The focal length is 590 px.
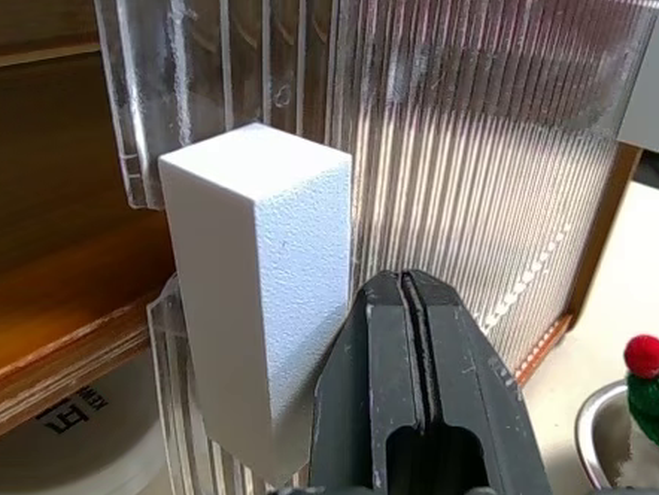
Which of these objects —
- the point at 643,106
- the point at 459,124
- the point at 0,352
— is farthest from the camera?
the point at 643,106

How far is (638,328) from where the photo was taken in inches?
14.21

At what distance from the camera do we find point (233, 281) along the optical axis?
8.0 centimetres

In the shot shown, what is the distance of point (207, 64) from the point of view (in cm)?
8.8

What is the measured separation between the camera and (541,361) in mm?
305

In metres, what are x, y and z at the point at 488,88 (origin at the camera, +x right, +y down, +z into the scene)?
(0.038, -0.038, 0.138)

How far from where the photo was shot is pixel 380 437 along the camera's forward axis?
0.065 metres

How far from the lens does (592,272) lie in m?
0.301

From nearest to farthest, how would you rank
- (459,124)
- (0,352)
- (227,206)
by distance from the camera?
1. (227,206)
2. (0,352)
3. (459,124)

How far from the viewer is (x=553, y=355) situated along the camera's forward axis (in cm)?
33.0

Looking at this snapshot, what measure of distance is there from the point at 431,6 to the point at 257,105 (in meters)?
0.041

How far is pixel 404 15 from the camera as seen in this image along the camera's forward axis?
0.105m

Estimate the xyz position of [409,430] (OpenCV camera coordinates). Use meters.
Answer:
(0.009, 0.021, 0.067)

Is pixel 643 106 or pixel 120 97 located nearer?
pixel 120 97

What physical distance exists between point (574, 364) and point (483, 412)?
28.6 centimetres

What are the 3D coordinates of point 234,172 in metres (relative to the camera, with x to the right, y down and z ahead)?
(-0.012, -0.010, 0.078)

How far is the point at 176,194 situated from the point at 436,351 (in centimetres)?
4.1

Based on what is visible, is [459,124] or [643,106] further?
[643,106]

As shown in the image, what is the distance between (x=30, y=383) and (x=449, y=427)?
0.073 m

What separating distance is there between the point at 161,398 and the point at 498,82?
104 millimetres

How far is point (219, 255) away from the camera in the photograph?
80 millimetres

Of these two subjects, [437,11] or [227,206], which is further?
[437,11]

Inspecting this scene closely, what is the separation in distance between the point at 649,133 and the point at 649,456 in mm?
133
